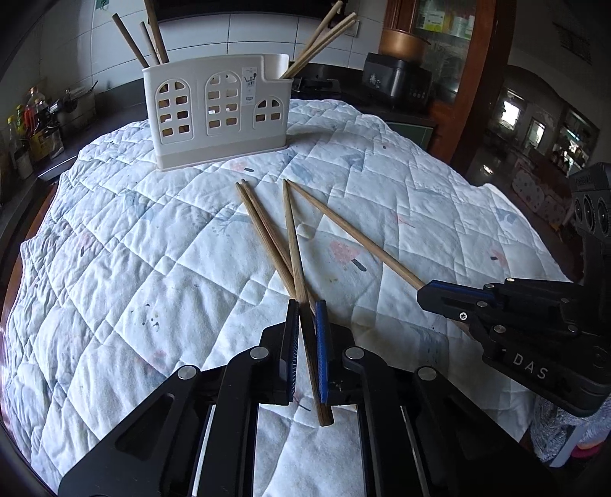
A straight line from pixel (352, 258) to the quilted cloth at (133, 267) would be nineteen centimetres long.
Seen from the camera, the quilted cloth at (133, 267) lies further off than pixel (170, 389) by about ten centimetres.
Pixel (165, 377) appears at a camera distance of eleven centimetres.
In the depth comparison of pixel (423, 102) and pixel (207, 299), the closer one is pixel (207, 299).
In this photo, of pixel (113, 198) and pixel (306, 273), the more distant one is pixel (113, 198).
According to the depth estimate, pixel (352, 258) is nineteen centimetres from the camera.
